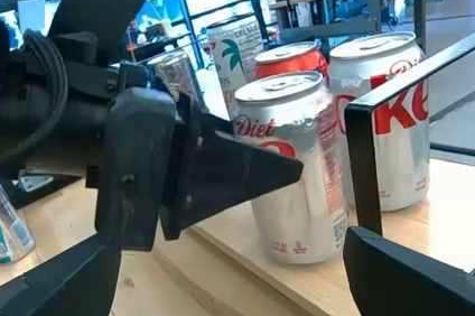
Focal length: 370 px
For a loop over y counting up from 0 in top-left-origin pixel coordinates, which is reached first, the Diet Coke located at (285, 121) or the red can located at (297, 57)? the red can
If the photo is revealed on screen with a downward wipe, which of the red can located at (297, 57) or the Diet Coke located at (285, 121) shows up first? the red can
